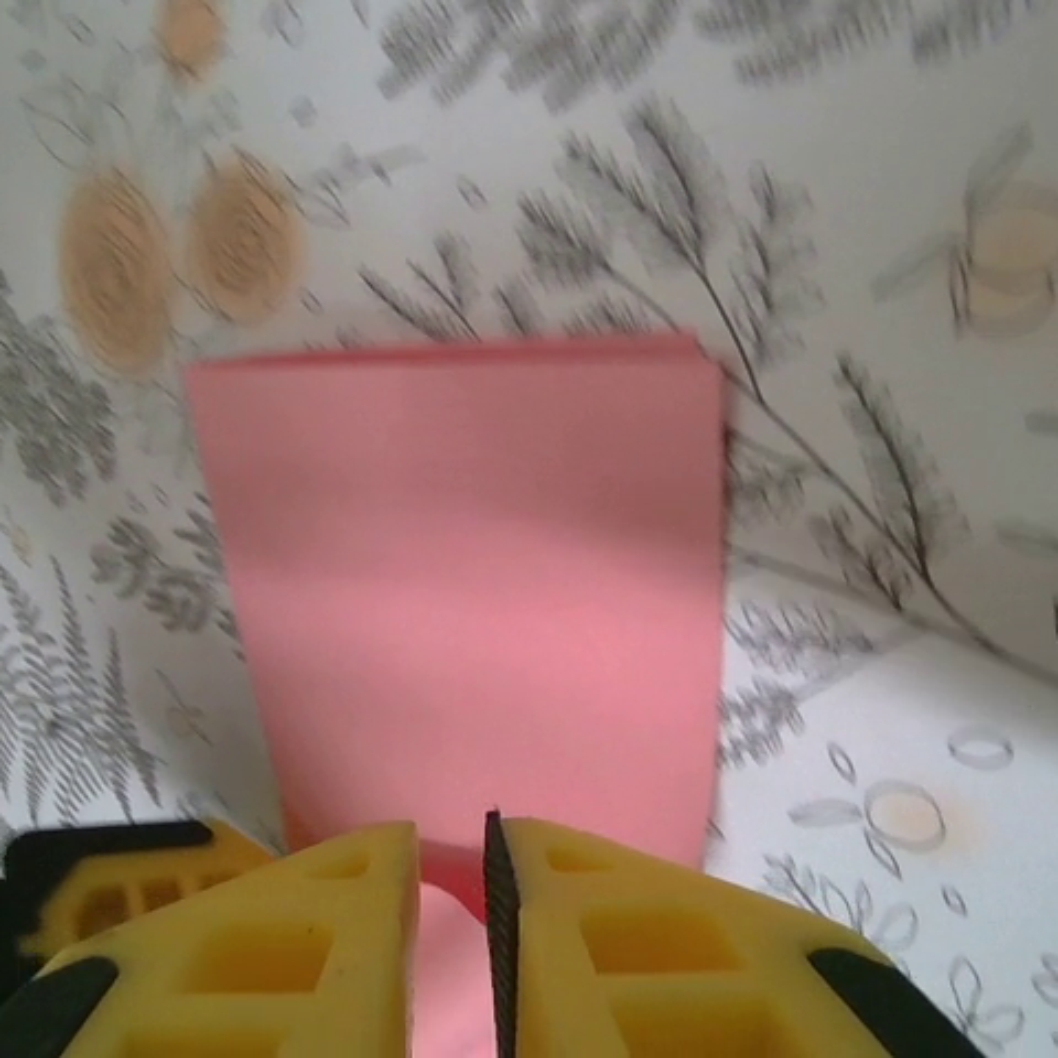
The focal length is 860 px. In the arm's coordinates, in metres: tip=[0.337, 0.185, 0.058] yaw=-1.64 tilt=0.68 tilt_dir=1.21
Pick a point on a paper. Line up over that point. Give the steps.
Paper: pixel (463, 596)
Going straight down, the gripper lands at: (638, 706)
Offset right in the image ≈ -0.029 m
Offset up in the image ≈ 0.013 m
Image right, in the arm's axes = (cos(yaw), sin(yaw)) = (cos(-1.64), sin(-1.64)) = (-0.069, -0.998)
Image up, in the arm's axes = (-sin(yaw), cos(yaw)) = (0.998, -0.069)
Move = offset right × image right + offset up × image up = -0.029 × (-0.069, -0.998) + 0.013 × (0.998, -0.069) = (0.015, 0.028) m
New position = tip + move = (0.337, 0.185) + (0.015, 0.028) = (0.352, 0.213) m
Length of the move = √(0.015² + 0.028²) = 0.032 m
Already lined up (within 0.02 m)? 0.032 ≥ 0.02, so no
